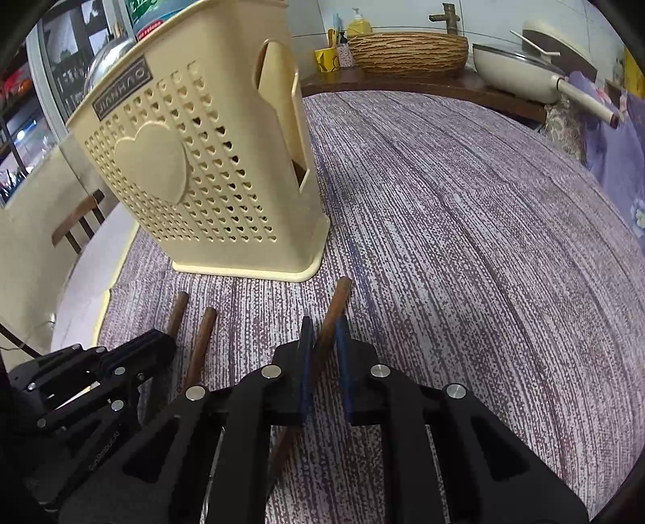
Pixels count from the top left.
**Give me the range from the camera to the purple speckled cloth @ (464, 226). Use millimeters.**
158

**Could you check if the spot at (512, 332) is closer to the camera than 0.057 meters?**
no

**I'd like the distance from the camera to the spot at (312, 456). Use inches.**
3.5

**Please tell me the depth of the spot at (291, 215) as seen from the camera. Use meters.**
0.123

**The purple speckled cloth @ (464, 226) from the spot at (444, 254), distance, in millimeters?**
34

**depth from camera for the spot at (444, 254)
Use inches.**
5.8

